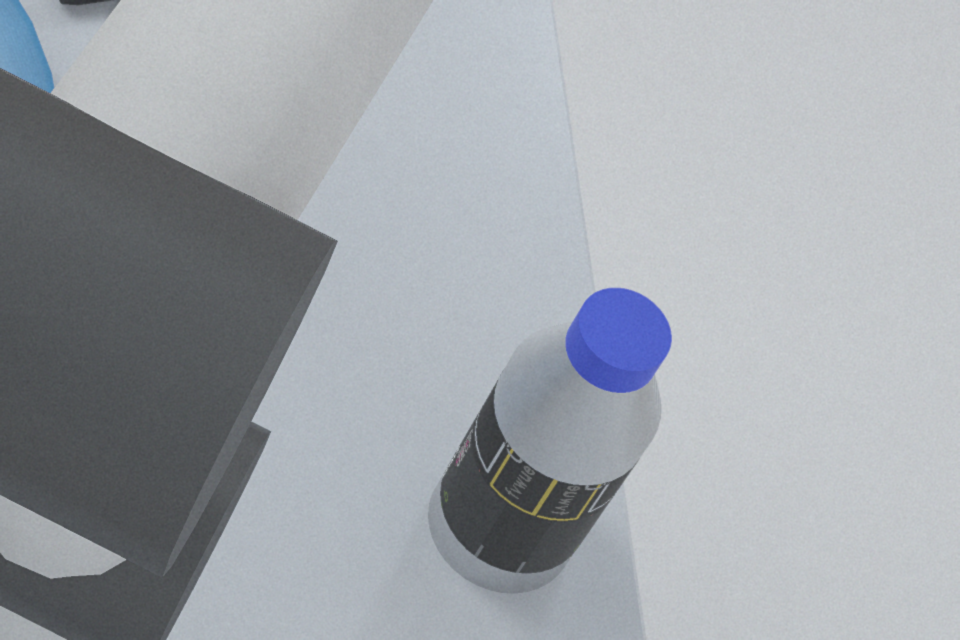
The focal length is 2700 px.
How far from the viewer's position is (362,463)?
919mm

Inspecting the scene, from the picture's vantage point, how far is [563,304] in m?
0.981

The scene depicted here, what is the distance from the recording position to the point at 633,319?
0.824 m

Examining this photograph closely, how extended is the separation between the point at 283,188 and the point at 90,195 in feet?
0.175

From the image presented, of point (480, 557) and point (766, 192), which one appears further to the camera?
point (766, 192)

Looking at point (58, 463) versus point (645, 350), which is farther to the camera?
point (645, 350)

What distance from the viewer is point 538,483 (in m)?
0.851

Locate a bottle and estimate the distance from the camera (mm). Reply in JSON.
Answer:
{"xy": [552, 444], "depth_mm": 836}

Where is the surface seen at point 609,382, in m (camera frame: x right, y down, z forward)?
(0.039, 0.019, 0.819)

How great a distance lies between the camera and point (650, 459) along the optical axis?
189.0 cm

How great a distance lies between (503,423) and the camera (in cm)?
84.8

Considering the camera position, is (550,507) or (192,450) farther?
(550,507)

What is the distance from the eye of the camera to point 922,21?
220.5 centimetres

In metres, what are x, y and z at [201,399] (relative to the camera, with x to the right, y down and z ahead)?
(-0.047, 0.013, 0.458)

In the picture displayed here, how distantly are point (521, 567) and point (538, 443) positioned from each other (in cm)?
7.1

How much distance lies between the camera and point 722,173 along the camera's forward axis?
80.81 inches

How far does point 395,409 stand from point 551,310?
0.256 ft
